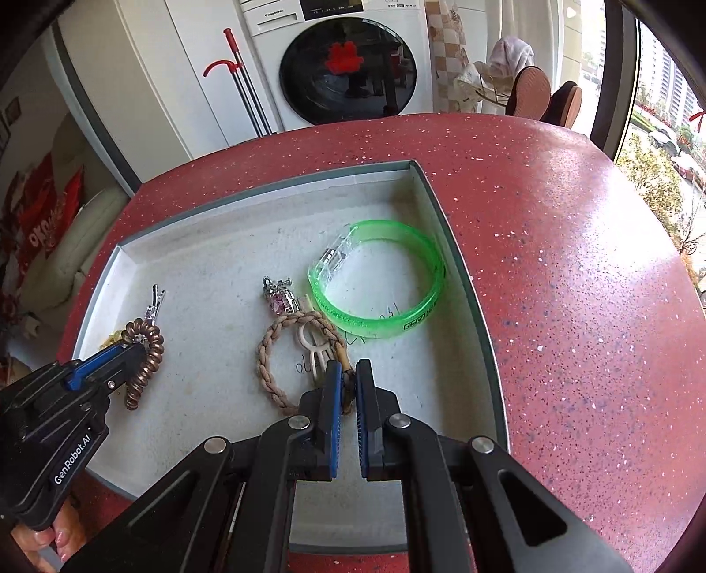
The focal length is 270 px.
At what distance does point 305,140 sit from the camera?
0.942 ft

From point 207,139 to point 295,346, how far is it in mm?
1052

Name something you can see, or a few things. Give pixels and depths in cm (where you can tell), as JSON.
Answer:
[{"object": "white clip", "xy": [311, 340], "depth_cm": 14.2}, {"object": "brown spiral hair tie", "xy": [148, 357]}, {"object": "silver heart charm", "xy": [278, 295], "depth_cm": 15.3}, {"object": "red speckled table", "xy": [574, 265], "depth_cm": 14.1}, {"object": "braided brown bracelet", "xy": [274, 348]}, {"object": "grey tray", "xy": [429, 367], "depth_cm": 12.6}]

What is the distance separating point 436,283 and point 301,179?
0.386 ft

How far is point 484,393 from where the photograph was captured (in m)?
0.094

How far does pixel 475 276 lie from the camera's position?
152 mm

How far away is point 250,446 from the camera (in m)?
0.069

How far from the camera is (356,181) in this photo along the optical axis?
0.178 m

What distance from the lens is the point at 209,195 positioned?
0.263 m

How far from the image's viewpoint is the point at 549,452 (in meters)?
0.092

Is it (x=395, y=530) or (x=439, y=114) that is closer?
(x=395, y=530)

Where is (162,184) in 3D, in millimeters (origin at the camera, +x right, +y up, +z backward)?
(-293, 186, -332)

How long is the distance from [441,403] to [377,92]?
105.5cm

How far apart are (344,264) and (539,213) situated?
6.44 inches

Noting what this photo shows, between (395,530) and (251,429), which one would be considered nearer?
(395,530)

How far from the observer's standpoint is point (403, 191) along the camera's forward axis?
18.1 cm

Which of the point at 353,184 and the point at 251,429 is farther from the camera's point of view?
the point at 353,184

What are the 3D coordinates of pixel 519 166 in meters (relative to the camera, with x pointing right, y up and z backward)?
(0.170, 0.132, -0.202)
